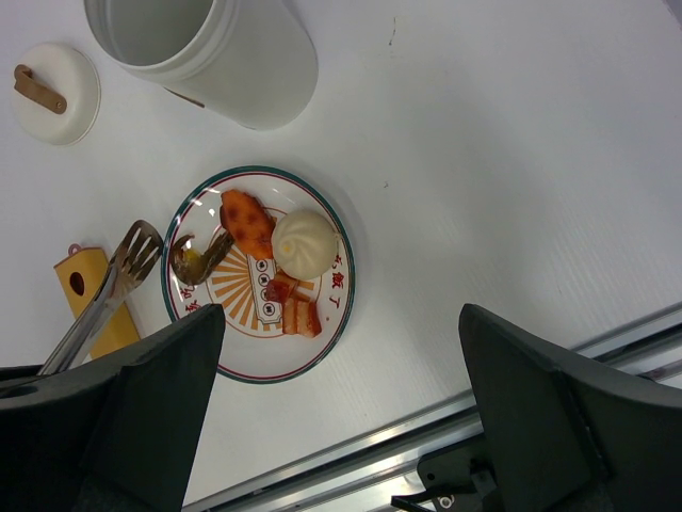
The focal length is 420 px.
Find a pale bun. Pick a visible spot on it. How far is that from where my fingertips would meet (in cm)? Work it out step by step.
Where the fingertips would meet: at (340, 315), depth ≈ 14.9 cm
Pale bun: at (306, 240), depth ≈ 34.0 cm
Ahead = object depth - fingertip depth = 34.0 - 14.9 = 19.1 cm
Right of the fingertips ≈ -3.0 cm
Down from the fingertips ≈ -3.6 cm
Straight-line distance = sqrt(ahead^2 + right^2 + down^2) = sqrt(19.1^2 + (-3.0)^2 + (-3.6)^2) = 19.7 cm
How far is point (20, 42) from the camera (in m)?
0.479
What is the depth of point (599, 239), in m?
0.318
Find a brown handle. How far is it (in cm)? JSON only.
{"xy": [49, 91], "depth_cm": 42.9}
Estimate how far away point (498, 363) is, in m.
0.113
